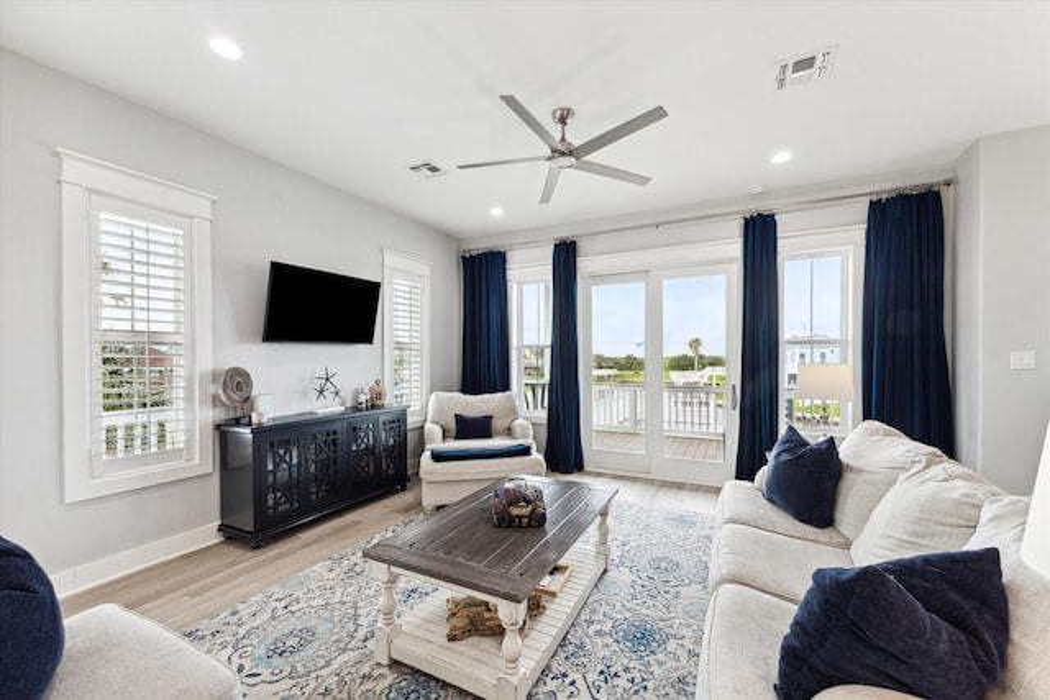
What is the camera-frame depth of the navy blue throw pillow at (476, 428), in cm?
419.9
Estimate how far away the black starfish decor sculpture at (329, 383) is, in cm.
385.5
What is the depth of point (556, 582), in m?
2.262
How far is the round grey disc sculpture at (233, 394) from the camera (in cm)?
303.3
